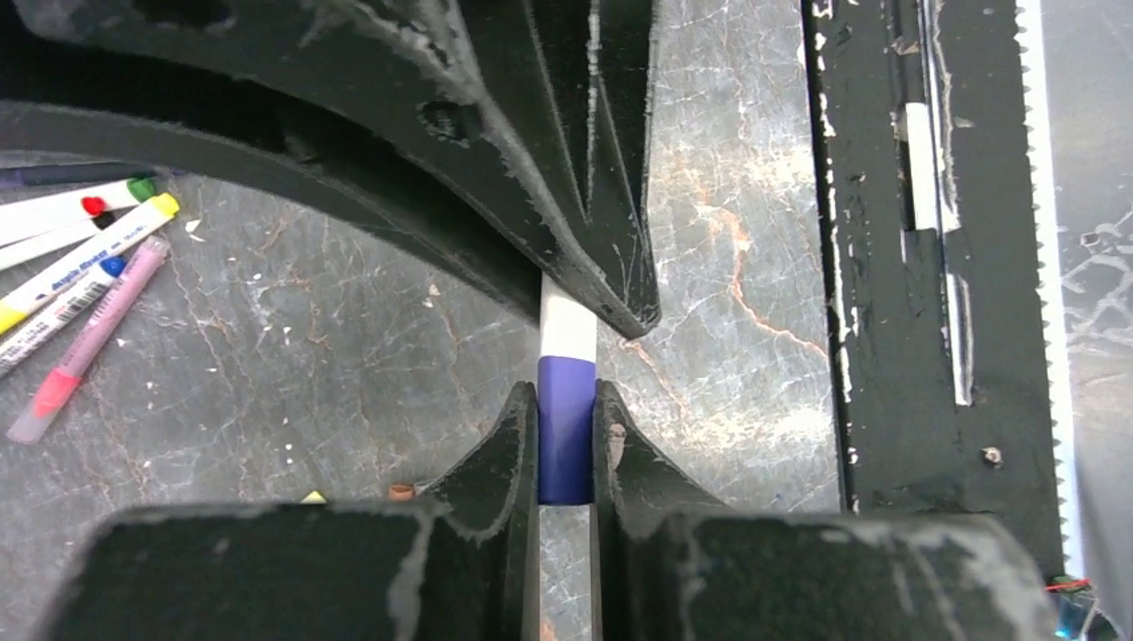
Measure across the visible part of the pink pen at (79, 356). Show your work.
Real span ≈ 12.0 cm
Endpoints: (19, 442), (163, 239)
Span in the image = √((163 - 19)² + (442 - 239)²) = 249 px
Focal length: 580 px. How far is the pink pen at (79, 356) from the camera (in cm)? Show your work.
Distance from the camera = focal length · real span / span in the image = 580 · 12.0 / 249 = 28.0 cm
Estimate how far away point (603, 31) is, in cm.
11.2
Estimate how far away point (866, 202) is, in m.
0.31
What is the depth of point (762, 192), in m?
0.31
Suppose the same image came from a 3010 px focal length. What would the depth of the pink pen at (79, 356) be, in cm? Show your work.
Distance from the camera = focal length · real span / span in the image = 3010 · 12.0 / 249 = 145.1 cm
